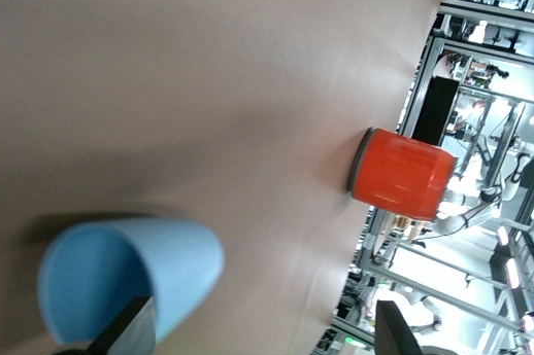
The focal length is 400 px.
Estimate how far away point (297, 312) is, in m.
0.900
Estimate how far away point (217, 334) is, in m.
0.505
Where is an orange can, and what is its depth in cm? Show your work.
Location: (401, 174)
Endpoints: (388, 210), (412, 139)
Span in pixels = √((412 - 388)² + (210 - 139)²) = 75 px
True span ≈ 17.0 cm
Depth = focal length · true span / span in pixels = 400 · 17.0 / 75 = 90.7 cm
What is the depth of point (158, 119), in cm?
27.6
